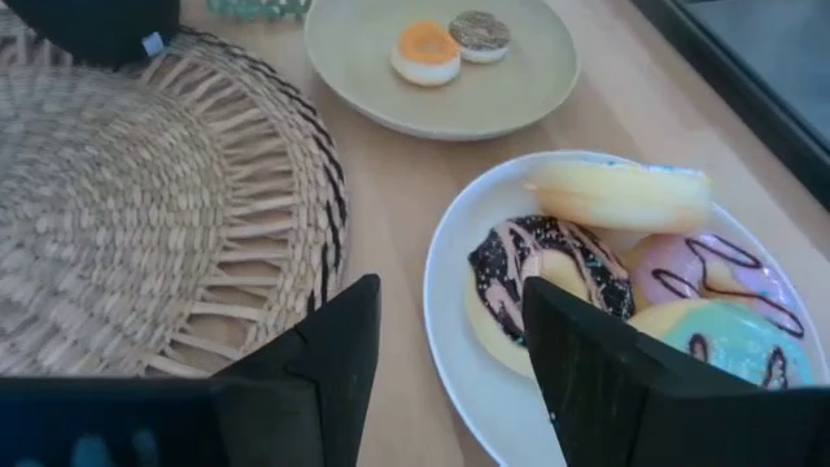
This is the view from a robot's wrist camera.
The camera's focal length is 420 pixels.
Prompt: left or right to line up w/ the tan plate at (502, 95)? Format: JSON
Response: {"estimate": "right"}

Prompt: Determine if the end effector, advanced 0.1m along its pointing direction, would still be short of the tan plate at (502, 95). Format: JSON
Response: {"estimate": true}

